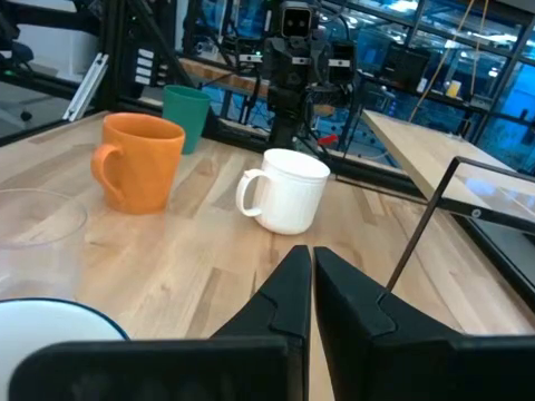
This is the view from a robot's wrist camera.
1. For this photo, is the dark green cup at (186,101) or the orange mug at (136,157) closer to the camera? Reply in plain English.
Between the orange mug at (136,157) and the dark green cup at (186,101), the nearer to the camera turns out to be the orange mug.
2. Measure the orange mug at (136,157) to the dark green cup at (186,101), straight line. Reply in plain English.
The actual distance between the orange mug at (136,157) and the dark green cup at (186,101) is close to 226 mm.
3. Measure the width of the orange mug at (136,157) from the image. Reply in plain English.
The span of the orange mug at (136,157) from edge to edge is 85 mm.
4. What is the length of the orange mug at (136,157) at its widest or tallest, whichever is longer? Reply in plain English.
The real-world length of the orange mug at (136,157) comes to approximately 120 mm.
